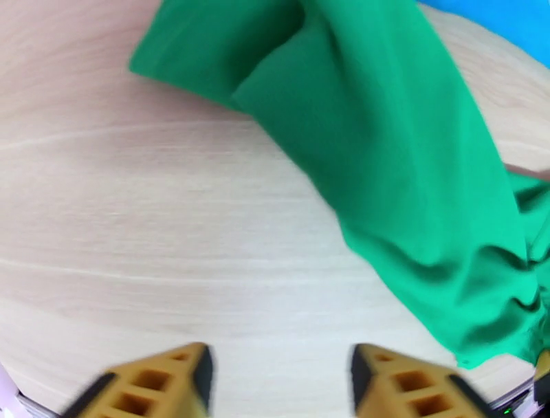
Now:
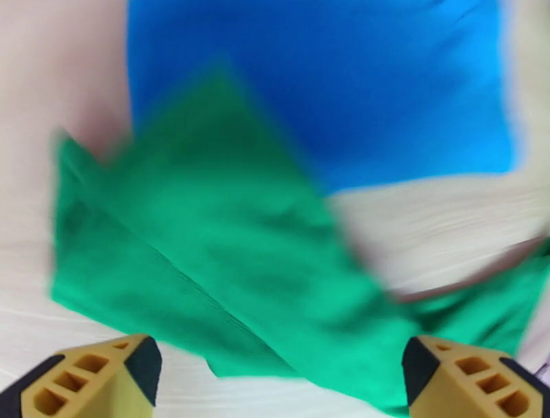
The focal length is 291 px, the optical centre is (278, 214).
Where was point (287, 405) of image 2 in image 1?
[381, 289]
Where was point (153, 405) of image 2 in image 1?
on the gripper
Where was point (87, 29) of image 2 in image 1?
out of view
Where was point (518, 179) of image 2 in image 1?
out of view
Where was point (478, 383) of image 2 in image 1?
on the gripper
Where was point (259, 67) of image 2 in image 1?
out of view
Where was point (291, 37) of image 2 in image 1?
out of view
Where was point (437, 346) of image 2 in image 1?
on the gripper
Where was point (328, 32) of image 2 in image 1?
out of view
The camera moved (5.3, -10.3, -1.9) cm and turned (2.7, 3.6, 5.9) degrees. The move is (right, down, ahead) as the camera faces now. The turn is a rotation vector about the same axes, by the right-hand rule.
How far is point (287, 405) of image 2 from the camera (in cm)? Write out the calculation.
Same point in image 1: (381, 289)
Lens distortion: too large to triangulate
Depth ≈ 19.3 cm
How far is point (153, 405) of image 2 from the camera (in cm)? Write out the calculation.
Same point in image 1: it moves with the camera, so can't triangulate
Depth ≈ 8.0 cm
